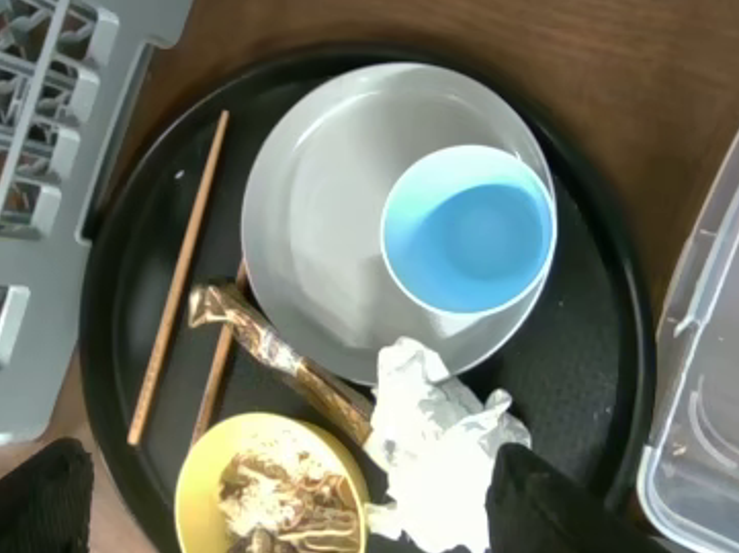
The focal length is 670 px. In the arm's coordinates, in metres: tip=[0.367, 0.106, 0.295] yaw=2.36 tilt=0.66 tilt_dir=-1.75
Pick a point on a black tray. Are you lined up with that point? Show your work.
Black tray: at (574, 365)
Spot straight below the gripper: (509, 346)
Offset right in the picture ~ 0.033 m
Offset up in the picture ~ -0.009 m
Picture right, in the arm's axes = (cos(yaw), sin(yaw)) = (cos(2.36), sin(2.36)) = (-0.710, 0.704)
Picture up, in the arm's axes = (-sin(yaw), cos(yaw)) = (-0.704, -0.710)
Move = offset right * picture right + offset up * picture up = 0.033 * (-0.710, 0.704) + (-0.009) * (-0.704, -0.710) = (-0.017, 0.030) m
Goal = tip + move = (0.367, 0.106) + (-0.017, 0.030) = (0.350, 0.136) m
Length of the move = sqrt((-0.017)**2 + 0.030**2) = 0.034 m
Lined up (within 0.02 m)? 0.034 >= 0.02, so no
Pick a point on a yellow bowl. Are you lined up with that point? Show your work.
Yellow bowl: at (197, 508)
Spot straight below the gripper: (509, 346)
Offset right in the picture ~ -0.183 m
Offset up in the picture ~ -0.103 m
Picture right, in the arm's axes = (cos(yaw), sin(yaw)) = (cos(2.36), sin(2.36)) = (-0.710, 0.704)
Picture up, in the arm's axes = (-sin(yaw), cos(yaw)) = (-0.704, -0.710)
Move = offset right * picture right + offset up * picture up = -0.183 * (-0.710, 0.704) + (-0.103) * (-0.704, -0.710) = (0.202, -0.056) m
Goal = tip + move = (0.367, 0.106) + (0.202, -0.056) = (0.569, 0.050) m
Length of the move = sqrt(0.202**2 + (-0.056)**2) = 0.210 m
Lined up (within 0.02 m)? 0.210 >= 0.02, so no
